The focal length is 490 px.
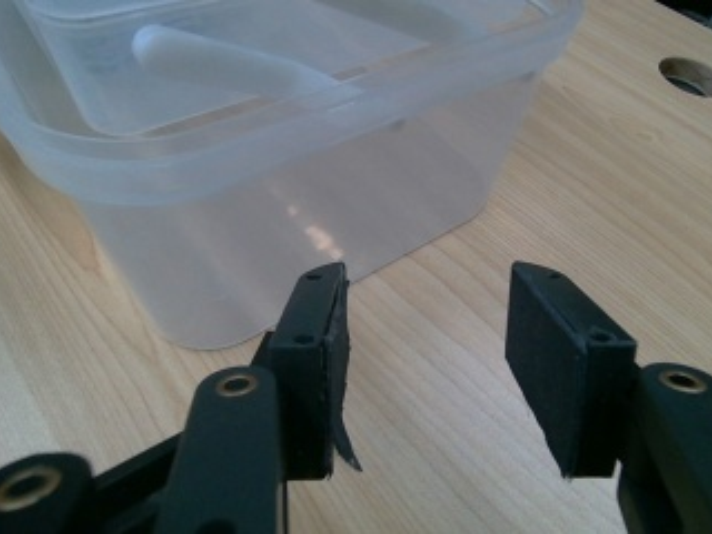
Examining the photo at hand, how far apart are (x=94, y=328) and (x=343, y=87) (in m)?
0.137

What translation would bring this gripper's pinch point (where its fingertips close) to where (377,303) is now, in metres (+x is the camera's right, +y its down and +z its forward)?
(-0.007, 0.009, 0.097)

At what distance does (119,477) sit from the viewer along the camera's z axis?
0.210ft

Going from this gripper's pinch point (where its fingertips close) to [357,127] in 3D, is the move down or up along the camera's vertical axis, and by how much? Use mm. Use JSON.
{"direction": "up", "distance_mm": 46}

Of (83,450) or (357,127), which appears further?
(83,450)

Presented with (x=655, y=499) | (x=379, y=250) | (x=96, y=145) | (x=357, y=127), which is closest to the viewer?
(x=655, y=499)

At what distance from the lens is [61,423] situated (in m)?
0.173

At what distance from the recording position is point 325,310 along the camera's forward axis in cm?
8.5

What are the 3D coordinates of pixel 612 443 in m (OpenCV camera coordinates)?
(0.040, 0.028, 0.073)

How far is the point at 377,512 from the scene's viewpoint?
162 millimetres

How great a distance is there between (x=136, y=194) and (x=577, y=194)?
224 mm

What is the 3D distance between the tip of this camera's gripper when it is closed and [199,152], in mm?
62

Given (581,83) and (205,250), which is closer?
(205,250)

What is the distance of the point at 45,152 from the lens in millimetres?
109

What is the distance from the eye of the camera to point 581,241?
0.778 feet

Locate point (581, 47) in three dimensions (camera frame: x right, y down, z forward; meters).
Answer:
(0.168, -0.163, 0.346)

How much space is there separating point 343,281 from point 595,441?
0.055m

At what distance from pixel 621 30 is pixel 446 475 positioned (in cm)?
37.4

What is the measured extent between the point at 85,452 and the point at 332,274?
124 millimetres

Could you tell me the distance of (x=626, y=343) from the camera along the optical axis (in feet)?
0.224

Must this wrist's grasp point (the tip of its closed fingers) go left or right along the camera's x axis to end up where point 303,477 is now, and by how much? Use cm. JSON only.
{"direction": "left", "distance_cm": 2.5}

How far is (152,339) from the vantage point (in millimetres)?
193

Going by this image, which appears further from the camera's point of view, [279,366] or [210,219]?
[210,219]

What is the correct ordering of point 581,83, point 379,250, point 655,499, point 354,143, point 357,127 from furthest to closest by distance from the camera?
point 581,83 → point 379,250 → point 354,143 → point 357,127 → point 655,499

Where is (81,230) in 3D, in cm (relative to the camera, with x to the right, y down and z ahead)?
(-12.1, -1.6, 22.1)

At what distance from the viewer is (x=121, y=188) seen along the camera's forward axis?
0.371ft

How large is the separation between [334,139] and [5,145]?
7.93 inches
